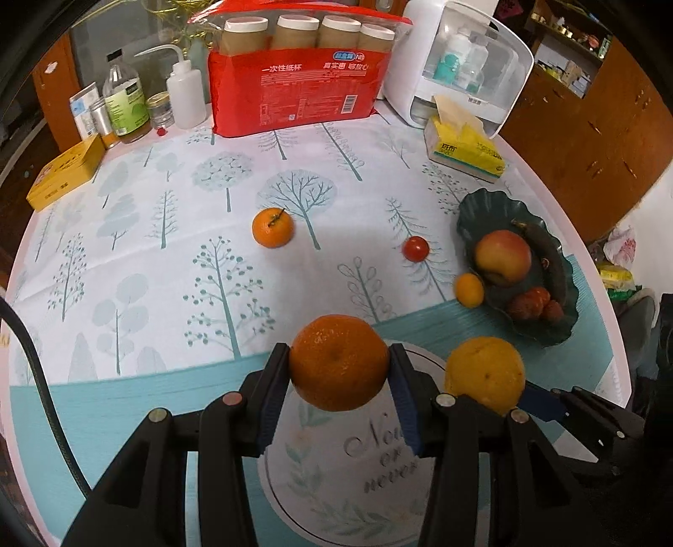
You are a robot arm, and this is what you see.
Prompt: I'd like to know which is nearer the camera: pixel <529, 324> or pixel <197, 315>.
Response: Pixel <197, 315>.

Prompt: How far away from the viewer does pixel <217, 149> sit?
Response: 31.6 centimetres.

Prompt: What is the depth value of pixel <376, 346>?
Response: 10.9 centimetres.

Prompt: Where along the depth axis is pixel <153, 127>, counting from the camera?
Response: 33.2 centimetres.

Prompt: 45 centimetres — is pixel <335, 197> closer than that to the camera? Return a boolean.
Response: True

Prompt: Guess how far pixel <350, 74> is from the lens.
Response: 29.4 centimetres.

